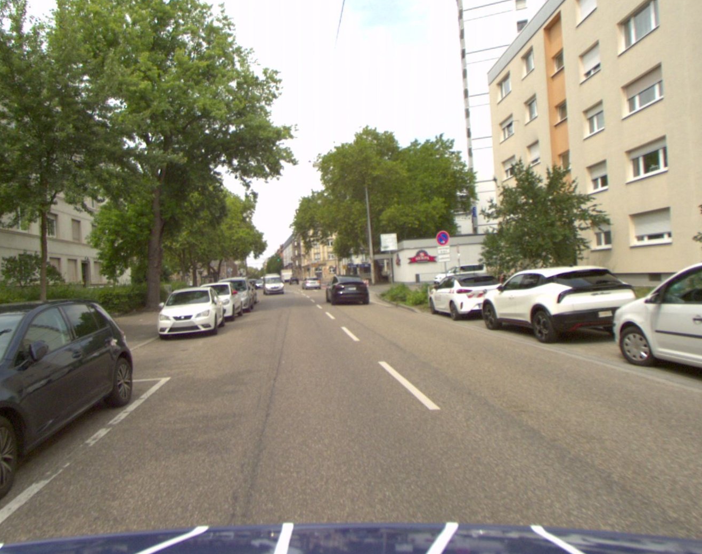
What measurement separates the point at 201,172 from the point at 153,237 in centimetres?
442

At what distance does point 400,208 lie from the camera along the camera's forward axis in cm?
5367

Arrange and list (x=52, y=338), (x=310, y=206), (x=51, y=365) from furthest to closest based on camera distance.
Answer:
(x=310, y=206) > (x=52, y=338) > (x=51, y=365)

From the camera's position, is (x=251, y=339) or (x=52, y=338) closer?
(x=52, y=338)

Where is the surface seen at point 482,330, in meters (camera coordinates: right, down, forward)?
(3.19, 1.37, 12.81)

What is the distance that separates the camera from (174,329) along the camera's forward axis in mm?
12867

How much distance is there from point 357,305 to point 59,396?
1819cm

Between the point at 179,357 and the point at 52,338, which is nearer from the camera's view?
the point at 52,338

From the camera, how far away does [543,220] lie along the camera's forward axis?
2113 cm

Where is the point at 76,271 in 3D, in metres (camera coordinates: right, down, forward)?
(-20.44, -0.37, 33.46)

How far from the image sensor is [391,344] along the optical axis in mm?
10483

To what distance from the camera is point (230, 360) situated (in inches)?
385

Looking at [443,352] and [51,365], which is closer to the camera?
[51,365]

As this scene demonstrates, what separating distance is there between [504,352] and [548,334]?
1.56 meters

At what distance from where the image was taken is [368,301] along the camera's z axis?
2452 cm

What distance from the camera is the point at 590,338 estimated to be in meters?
10.7

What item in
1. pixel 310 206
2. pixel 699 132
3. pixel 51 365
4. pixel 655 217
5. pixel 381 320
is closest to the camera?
pixel 51 365

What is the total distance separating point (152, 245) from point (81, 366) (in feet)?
72.3

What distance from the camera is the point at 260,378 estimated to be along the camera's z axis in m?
7.85

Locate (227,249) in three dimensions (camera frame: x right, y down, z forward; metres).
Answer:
(-20.52, -4.41, 76.77)

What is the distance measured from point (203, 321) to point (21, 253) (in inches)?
785

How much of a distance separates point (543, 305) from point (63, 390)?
9.23 meters

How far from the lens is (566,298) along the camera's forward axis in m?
10.1
